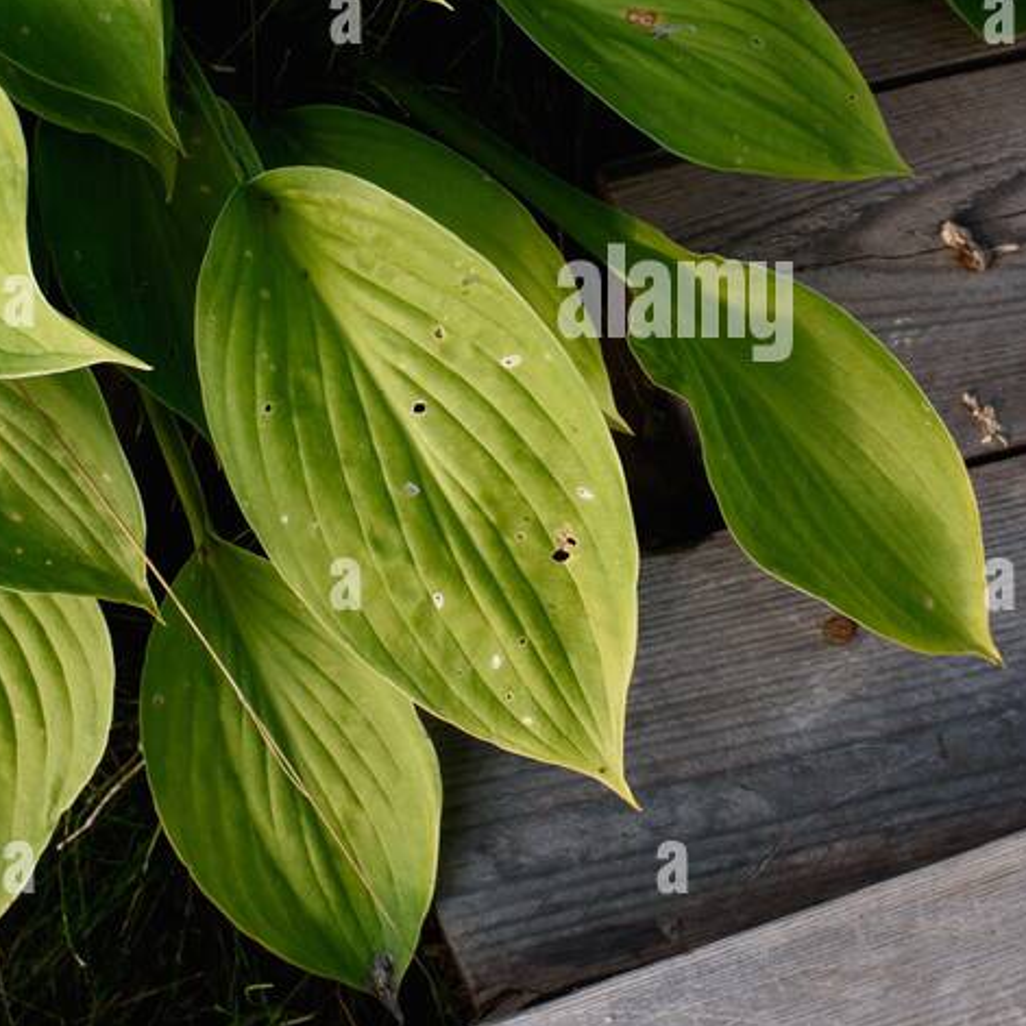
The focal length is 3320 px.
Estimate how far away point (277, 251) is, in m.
0.890
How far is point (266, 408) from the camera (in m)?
0.877
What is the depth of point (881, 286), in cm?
101.2
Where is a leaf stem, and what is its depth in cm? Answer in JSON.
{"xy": [523, 173], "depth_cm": 99.3}
